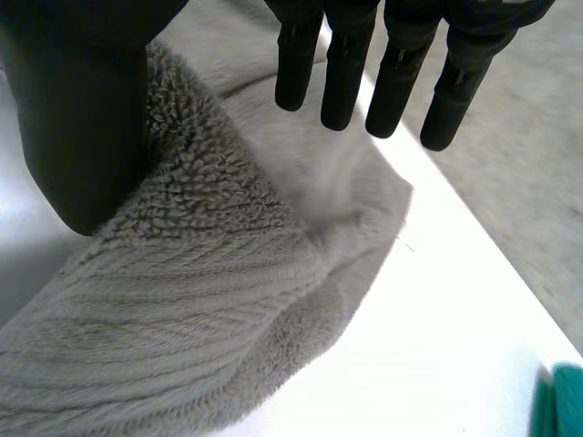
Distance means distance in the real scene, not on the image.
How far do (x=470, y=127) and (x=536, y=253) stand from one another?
21.3 centimetres

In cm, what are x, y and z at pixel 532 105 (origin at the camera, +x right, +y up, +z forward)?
(32.7, 14.8, 47.6)

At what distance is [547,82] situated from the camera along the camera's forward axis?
18.04 inches

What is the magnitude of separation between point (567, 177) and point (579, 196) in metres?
0.030

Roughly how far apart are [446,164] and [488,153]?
61 millimetres

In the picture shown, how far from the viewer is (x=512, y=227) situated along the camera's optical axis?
54.0cm

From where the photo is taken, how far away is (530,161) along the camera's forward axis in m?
0.498

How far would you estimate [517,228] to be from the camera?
1.754 ft

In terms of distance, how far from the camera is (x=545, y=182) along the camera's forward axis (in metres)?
0.495

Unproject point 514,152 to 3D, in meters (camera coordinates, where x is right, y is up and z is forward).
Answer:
(0.322, 0.090, 0.507)

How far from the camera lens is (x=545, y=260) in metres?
0.526

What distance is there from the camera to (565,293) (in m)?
0.523

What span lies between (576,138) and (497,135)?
9.0 centimetres

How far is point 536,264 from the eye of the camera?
1.753ft

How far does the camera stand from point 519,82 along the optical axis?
0.477 m

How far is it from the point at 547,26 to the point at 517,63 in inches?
1.85

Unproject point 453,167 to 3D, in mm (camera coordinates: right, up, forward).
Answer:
(260, 75, 563)
